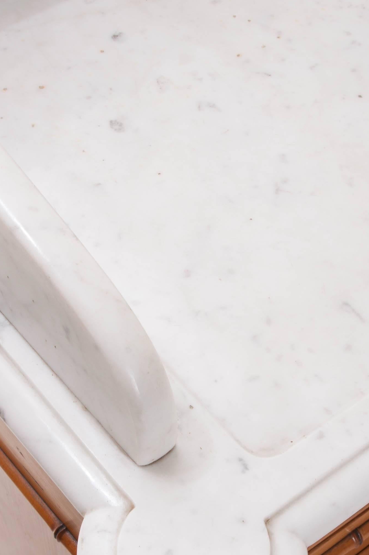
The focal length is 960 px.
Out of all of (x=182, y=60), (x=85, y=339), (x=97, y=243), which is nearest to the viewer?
(x=85, y=339)

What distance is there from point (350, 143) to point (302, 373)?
0.20 metres

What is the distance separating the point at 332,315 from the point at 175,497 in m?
0.16

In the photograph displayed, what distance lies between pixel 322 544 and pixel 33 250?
11.0 inches

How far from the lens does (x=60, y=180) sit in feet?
2.19

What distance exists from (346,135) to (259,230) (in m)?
0.11

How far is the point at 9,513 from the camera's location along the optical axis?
2.61 ft

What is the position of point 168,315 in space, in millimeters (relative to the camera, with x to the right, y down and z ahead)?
(-9, 23, 597)

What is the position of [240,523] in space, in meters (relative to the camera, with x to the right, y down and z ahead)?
(0.03, 0.13, 0.50)

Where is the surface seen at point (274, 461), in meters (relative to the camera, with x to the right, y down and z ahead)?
(0.05, 0.10, 0.53)

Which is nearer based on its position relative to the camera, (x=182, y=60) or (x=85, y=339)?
(x=85, y=339)

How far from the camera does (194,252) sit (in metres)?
0.63

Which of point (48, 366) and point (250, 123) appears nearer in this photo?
point (48, 366)

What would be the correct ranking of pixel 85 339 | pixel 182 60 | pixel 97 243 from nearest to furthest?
pixel 85 339
pixel 97 243
pixel 182 60

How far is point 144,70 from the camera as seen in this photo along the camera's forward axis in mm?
744

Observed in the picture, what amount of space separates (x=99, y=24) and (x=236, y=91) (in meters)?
0.13

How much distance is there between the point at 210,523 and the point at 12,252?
0.18m

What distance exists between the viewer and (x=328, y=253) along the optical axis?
631 millimetres

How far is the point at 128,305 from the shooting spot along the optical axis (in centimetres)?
50

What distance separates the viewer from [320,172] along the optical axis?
679 millimetres

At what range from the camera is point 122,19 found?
0.78m

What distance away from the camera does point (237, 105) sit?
721mm

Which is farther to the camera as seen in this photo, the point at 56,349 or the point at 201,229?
the point at 201,229
